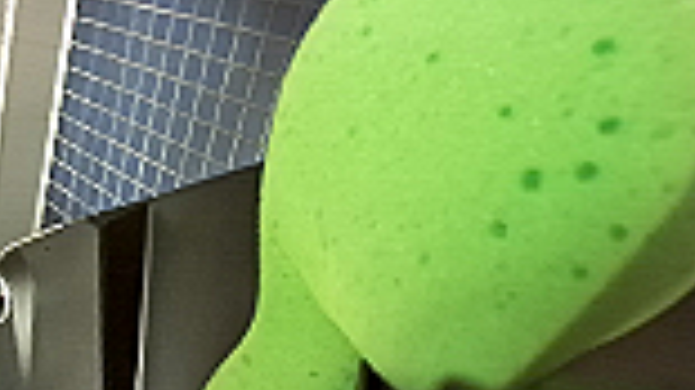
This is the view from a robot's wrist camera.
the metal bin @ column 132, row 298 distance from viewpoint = 0.348 m
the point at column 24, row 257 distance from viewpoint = 0.394 m
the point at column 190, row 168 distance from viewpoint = 0.638 m
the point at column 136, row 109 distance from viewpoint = 0.695 m
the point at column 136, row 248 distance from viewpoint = 0.358 m
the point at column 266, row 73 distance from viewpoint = 0.562 m
